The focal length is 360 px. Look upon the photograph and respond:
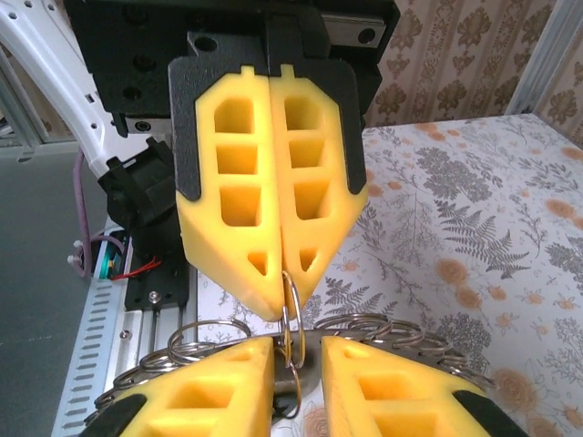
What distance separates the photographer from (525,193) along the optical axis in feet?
1.863

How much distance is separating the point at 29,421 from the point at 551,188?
0.754 metres

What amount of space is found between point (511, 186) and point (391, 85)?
312 millimetres

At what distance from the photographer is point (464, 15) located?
660 millimetres

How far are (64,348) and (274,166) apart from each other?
1.336 ft

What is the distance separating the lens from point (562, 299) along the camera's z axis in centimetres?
42.7

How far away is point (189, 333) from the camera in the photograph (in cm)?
39.1

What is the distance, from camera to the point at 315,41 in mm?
105

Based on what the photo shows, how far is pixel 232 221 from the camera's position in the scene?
0.328ft

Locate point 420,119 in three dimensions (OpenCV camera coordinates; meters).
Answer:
(0.287, -0.224, 0.805)

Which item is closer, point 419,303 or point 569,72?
point 419,303

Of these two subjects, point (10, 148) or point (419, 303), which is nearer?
point (419, 303)

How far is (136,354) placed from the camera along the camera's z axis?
14.75 inches

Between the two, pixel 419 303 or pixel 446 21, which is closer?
pixel 419 303

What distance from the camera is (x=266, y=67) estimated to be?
0.327ft

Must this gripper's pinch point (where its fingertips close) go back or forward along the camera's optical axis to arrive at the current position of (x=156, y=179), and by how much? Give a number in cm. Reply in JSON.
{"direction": "forward", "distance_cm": 28.9}

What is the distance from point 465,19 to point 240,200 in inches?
29.94

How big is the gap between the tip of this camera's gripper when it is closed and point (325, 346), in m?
0.012

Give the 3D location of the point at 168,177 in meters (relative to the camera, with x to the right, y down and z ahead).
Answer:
(-0.138, -0.045, 0.392)

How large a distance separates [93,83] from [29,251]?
269mm

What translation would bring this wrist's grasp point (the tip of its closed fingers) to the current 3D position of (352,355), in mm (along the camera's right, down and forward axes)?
(12, -4, -12)

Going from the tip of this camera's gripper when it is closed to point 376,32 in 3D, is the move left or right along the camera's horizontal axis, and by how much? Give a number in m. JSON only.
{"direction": "right", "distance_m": 0.029}

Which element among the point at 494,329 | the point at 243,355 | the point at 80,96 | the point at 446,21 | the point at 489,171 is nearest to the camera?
the point at 243,355

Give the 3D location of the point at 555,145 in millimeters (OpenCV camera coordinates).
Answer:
(497, -139, 669)

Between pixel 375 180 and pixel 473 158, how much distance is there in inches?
7.80

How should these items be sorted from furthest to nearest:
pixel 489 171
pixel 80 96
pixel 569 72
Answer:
pixel 569 72 → pixel 489 171 → pixel 80 96

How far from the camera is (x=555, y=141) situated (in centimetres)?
67.9
